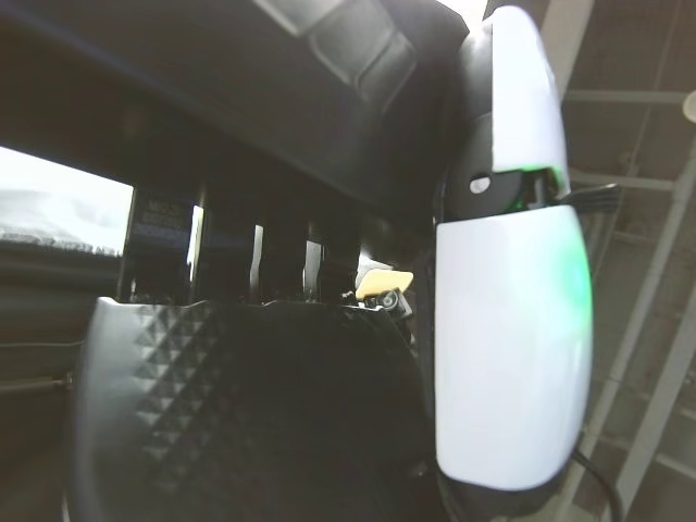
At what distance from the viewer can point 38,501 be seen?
1.282 feet

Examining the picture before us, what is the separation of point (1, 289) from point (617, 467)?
2492 millimetres

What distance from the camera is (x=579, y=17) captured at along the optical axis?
1711 mm

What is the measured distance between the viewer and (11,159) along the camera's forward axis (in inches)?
10.29

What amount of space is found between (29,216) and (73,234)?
0.108 feet

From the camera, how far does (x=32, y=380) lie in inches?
16.59

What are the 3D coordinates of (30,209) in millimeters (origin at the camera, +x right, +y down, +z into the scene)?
(-265, -63, 283)

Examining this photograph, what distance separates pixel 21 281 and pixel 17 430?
0.762ft

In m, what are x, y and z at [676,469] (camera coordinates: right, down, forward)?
(1.627, 0.935, 1.783)

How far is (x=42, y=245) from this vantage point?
29.7 cm

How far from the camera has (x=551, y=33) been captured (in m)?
1.749

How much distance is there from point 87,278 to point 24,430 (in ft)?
0.780

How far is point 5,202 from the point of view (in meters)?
0.270

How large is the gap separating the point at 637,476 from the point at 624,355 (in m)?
0.669

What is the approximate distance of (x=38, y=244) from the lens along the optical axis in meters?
0.294

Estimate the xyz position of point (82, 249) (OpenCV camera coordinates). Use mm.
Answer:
(-249, -34, 320)

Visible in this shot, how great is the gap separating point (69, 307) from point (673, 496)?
261.6 centimetres

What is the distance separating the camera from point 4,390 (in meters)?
0.398
